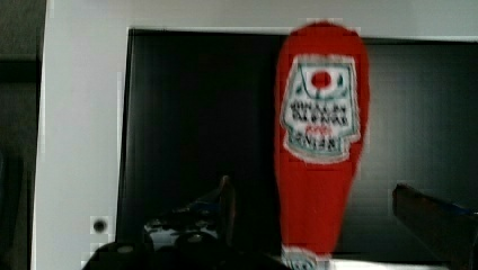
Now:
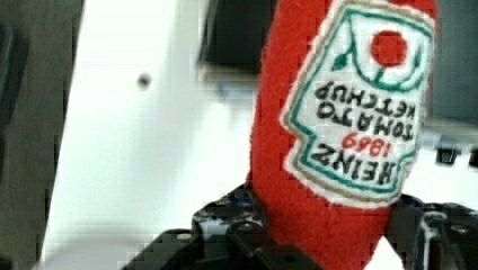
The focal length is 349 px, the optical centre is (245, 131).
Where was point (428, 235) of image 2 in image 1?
moved
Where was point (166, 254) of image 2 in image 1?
on the gripper
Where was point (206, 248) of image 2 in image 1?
on the gripper
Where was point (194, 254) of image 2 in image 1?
on the gripper
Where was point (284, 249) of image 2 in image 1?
on the gripper
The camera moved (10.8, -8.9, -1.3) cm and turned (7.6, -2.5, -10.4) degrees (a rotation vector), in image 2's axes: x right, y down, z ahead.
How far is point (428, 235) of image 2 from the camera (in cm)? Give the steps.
Same point in image 1: it moved, so can't triangulate
Depth ≈ 11.7 cm
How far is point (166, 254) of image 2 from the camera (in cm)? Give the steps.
Same point in image 1: it moves with the camera, so can't triangulate
Depth ≈ 9.5 cm
